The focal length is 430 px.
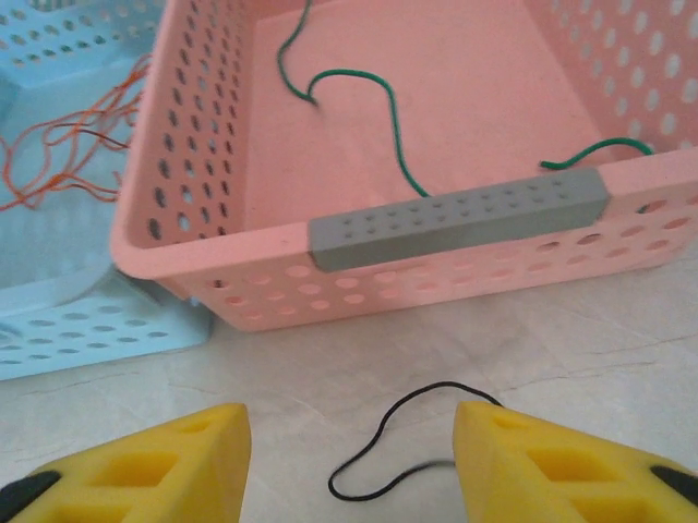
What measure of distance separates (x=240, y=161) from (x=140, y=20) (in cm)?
18.1

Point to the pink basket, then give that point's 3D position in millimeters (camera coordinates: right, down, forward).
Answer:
[327,290], at (-6, 10, 165)

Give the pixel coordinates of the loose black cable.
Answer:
(435, 386)

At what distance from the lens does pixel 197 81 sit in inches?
8.42

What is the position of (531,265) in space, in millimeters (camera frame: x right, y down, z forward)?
(71, 1, 162)

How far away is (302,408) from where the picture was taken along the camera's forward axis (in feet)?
0.595

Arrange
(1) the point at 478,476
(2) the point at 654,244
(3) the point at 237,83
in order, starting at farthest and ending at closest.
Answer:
(3) the point at 237,83
(2) the point at 654,244
(1) the point at 478,476

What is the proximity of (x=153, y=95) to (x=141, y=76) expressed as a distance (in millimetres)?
193

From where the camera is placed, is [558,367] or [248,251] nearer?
[248,251]

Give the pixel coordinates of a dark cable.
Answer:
(389, 93)

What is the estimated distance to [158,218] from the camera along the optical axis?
6.12 inches

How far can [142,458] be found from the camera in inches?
2.85

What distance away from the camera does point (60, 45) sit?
13.32 inches

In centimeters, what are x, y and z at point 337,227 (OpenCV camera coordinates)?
(-0.2, -1.0, 11.9)

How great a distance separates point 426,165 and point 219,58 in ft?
0.451

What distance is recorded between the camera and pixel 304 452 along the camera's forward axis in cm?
17.2

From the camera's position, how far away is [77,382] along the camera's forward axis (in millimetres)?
211

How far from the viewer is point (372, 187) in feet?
0.752

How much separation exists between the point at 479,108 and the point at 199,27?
0.161 metres

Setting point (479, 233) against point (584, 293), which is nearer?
point (479, 233)
